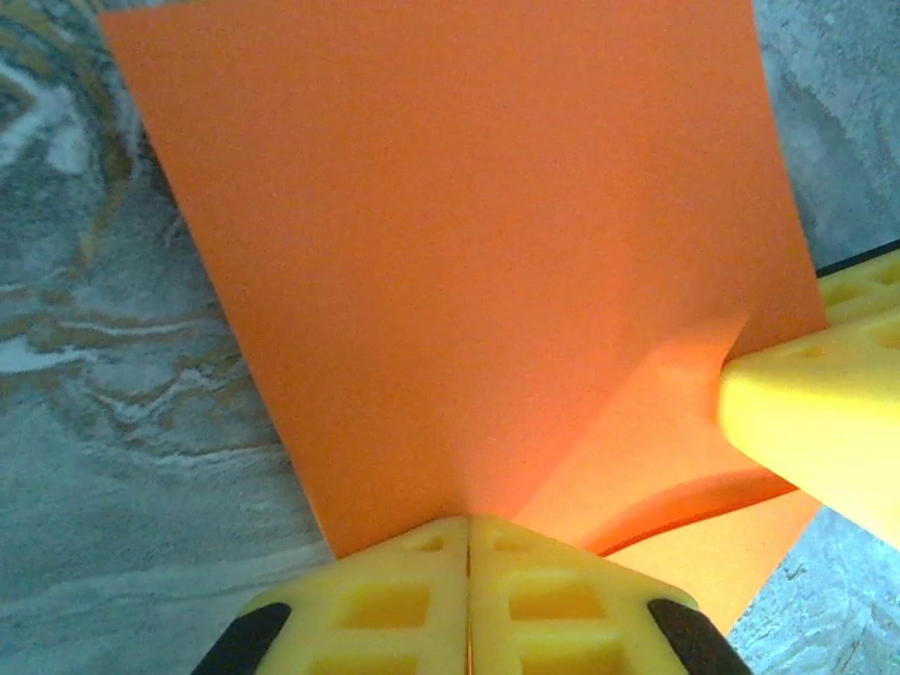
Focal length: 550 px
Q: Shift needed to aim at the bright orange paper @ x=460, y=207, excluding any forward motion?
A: left by 0 centimeters, then up by 6 centimeters
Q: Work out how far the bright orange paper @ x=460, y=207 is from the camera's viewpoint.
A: 7 centimeters
